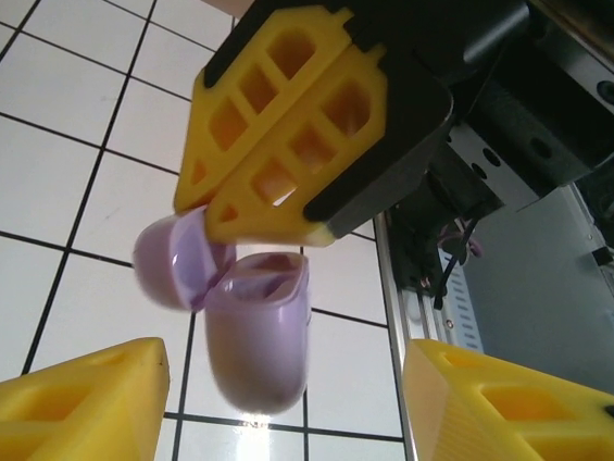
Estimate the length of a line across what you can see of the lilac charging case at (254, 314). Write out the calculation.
Real size ≈ 4.5 cm
Edge pixels: (181, 217), (306, 381)
Size in the image = √((306 - 181)² + (381 - 217)²) = 206 px
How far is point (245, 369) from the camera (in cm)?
8.3
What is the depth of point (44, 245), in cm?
30.1
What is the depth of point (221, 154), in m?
0.107
